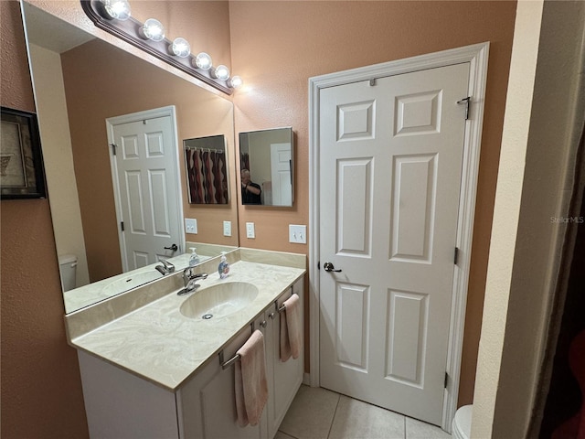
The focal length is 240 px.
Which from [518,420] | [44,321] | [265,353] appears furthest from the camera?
[265,353]

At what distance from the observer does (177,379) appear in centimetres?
73

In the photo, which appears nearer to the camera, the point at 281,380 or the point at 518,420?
the point at 518,420

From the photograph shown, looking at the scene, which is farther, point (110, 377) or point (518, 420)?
point (110, 377)

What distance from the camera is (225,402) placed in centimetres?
94

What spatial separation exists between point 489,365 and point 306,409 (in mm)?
1514

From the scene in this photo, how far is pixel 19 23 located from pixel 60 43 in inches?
4.4

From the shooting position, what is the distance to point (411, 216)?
4.50 feet

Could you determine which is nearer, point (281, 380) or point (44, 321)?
point (44, 321)

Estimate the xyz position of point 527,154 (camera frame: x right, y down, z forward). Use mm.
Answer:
(386, -107, 397)

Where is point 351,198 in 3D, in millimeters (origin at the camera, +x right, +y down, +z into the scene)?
(363, -132, 1489)

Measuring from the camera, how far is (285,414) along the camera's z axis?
1555 millimetres

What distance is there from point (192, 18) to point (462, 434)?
8.39 feet

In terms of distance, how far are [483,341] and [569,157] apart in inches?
15.1

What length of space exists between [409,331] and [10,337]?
5.86 ft

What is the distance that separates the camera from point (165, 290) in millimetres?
1292

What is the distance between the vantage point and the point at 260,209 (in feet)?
5.85

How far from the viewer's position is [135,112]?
1162mm

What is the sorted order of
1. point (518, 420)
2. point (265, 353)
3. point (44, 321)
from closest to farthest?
point (518, 420), point (44, 321), point (265, 353)

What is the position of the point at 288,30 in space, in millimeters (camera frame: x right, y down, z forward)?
(-26, -1197, 1533)

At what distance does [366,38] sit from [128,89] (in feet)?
4.17

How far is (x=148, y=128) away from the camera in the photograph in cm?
124

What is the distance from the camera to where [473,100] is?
1188 mm
